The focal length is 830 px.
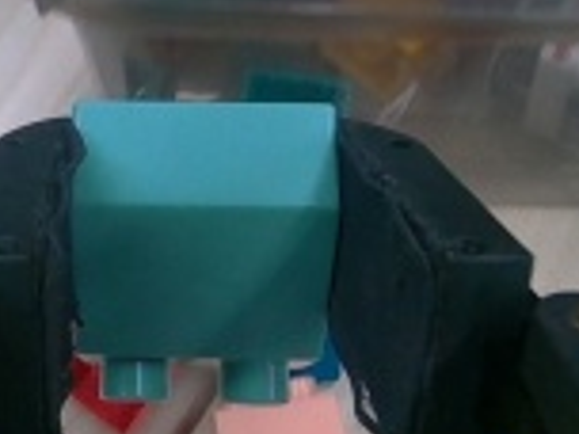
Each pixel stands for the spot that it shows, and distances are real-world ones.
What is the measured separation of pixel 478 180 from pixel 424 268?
0.594 ft

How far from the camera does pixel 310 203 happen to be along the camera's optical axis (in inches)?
4.06

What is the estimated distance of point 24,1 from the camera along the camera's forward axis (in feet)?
0.946

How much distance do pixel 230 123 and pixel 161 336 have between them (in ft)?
0.098

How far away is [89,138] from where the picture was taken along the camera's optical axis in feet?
0.349

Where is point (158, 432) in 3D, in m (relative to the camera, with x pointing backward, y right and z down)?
(-0.241, -0.039, 0.062)

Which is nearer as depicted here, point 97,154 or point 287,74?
point 97,154

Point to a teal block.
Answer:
(203, 226)

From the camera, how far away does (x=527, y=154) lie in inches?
9.23

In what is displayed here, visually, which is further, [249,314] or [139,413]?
[139,413]

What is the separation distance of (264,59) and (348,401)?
0.113 m

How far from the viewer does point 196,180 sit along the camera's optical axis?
0.339ft

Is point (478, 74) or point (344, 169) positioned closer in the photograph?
point (344, 169)

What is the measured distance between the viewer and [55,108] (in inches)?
10.79

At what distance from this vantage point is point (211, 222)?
10.2 cm

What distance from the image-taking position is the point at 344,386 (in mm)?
251

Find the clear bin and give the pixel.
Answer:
[474,5]

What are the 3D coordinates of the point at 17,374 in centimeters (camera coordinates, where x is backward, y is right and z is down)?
(-7.6, -2.6, 1.5)

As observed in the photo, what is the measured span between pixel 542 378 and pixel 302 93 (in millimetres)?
130
